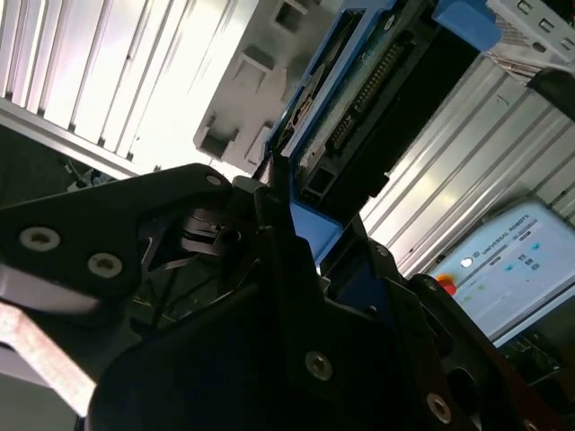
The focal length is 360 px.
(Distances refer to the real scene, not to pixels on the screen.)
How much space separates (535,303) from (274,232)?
0.65 m

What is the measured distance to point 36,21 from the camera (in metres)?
0.41

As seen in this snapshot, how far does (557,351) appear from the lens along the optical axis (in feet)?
6.05

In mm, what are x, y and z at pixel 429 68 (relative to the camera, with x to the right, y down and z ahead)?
(42, -43, 104)

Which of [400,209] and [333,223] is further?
[400,209]

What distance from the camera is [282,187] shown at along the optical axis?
4.94 inches

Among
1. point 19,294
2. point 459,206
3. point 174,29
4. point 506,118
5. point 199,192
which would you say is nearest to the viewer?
point 19,294

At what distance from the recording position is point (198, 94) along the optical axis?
446 mm

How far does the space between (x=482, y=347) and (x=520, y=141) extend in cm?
47.6

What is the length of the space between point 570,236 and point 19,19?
30.36 inches

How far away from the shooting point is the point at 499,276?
0.55 m

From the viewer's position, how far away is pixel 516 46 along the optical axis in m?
0.31

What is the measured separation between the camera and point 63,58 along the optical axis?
0.42m

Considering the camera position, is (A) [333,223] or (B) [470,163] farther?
(B) [470,163]

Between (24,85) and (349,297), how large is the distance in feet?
1.68

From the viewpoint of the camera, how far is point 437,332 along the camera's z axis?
4.12 inches

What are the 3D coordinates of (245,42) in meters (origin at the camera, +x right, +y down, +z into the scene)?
(-0.046, -0.197, 0.407)

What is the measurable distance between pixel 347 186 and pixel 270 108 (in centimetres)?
34.7

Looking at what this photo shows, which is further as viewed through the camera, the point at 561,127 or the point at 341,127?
the point at 561,127

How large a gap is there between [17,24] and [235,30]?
0.827 ft

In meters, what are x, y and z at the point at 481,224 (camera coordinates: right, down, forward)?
(0.284, 0.016, 0.514)

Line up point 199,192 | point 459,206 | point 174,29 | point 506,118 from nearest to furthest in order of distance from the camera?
1. point 199,192
2. point 174,29
3. point 506,118
4. point 459,206

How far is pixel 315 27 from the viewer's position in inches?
15.75
